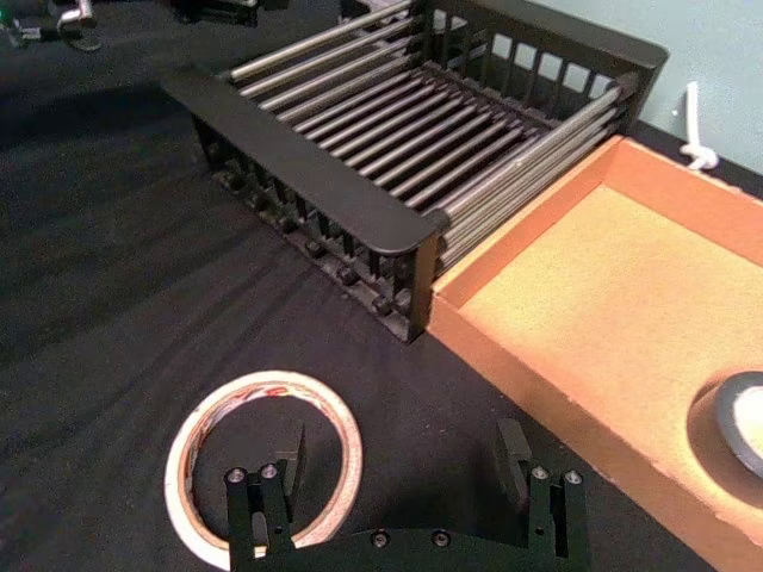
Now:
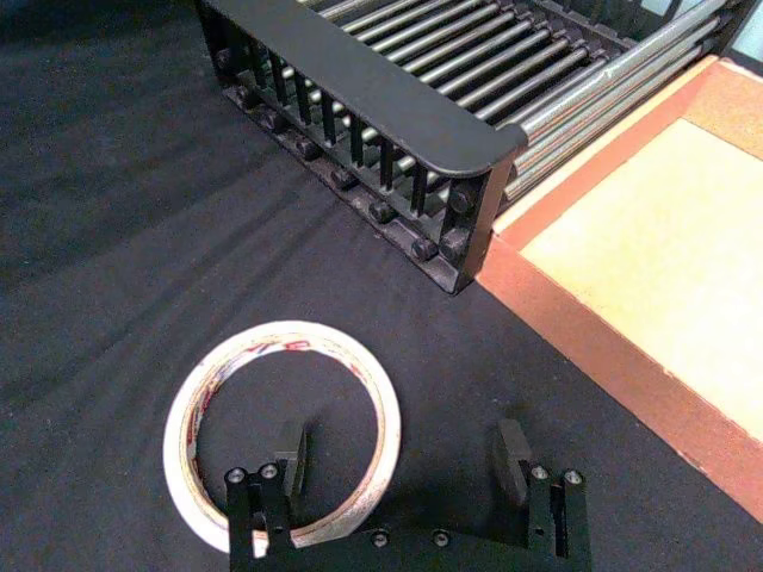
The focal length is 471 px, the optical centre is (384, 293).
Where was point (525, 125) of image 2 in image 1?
[449, 209]
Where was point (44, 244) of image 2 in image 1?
[61, 314]
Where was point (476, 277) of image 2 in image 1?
[426, 327]
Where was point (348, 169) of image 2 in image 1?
[318, 241]
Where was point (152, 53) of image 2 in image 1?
[152, 143]
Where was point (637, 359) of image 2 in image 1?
[550, 390]
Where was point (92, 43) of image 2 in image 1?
[101, 137]
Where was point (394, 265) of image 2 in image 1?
[358, 320]
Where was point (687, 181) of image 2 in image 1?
[605, 238]
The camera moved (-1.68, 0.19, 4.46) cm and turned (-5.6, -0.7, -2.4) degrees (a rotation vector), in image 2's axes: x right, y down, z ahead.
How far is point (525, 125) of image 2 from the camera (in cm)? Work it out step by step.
In image 1: (449, 209)
Lens distortion: small
Without the rotation = (449, 209) rotated by (5.6, 0.7, 2.4) degrees = (461, 163)
Shift in x = 461 - 525 = -64 px
Pixels from centre = 461 - 384 = 77 px
Depth = (focal length * move right - pixels from centre * move ahead) / shift = (471 * (-1.68) - 77 * 4.46) / (-64) = (-791.28 - 343.42) / (-64) = -1134.7 / (-64) = 17.7 cm
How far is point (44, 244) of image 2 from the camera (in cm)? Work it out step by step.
In image 1: (61, 314)
Lens distortion: small
Without the rotation = (61, 314) rotated by (5.6, 0.7, 2.4) degrees = (69, 255)
Shift in x = 69 - 44 = 25 px
Pixels from centre = 69 - 384 = -315 px
Depth = (focal length * move right - pixels from centre * move ahead) / shift = (471 * (-1.68) - (-315) * 4.46) / 25 = (-791.28 - (-1404.9)) / 25 = 613.62 / 25 = 24.5 cm
